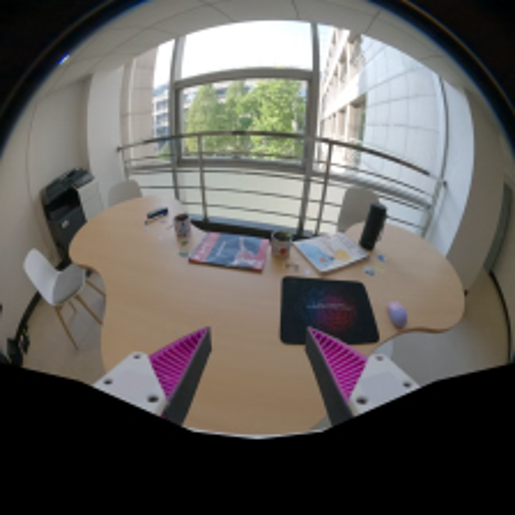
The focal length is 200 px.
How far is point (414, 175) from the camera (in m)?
1.45
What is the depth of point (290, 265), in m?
0.73
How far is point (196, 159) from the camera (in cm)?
200.7
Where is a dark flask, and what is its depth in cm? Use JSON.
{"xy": [373, 224], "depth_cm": 75.5}
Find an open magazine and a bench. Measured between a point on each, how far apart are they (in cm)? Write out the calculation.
Open magazine: pixel (226, 251), depth ≈ 77.6 cm
Bench: pixel (162, 288), depth ≈ 61.1 cm
Offset across the image ≈ 23.3 cm
Depth offset = 77.6 − 61.1 = 16.5 cm
Distance = √(offset across the image² + depth offset²) = √(23.3² + 16.5²) = 28.6 cm
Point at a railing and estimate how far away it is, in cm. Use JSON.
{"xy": [254, 157], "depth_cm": 186.8}
